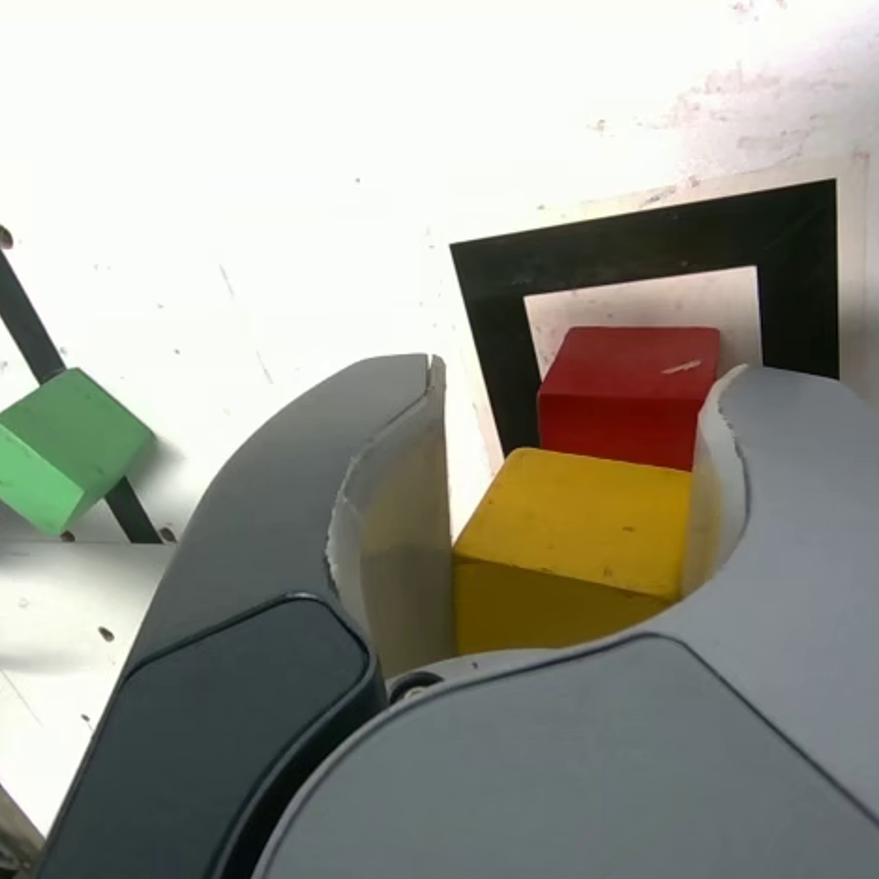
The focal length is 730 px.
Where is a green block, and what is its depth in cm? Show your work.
Position in the image: (57, 452)
Endpoints: (4, 501), (111, 395)
Apparent size = √((111 − 4)² + (501 − 395)²) = 151 px
Physical size ≈ 5.4 cm
Depth = focal length × physical size / apparent size = 730 × 5.4 / 151 = 26.1 cm
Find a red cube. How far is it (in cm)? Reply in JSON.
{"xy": [623, 392], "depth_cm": 17.2}
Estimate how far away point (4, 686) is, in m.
0.459
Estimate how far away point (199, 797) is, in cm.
5.8
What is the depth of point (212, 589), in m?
0.077
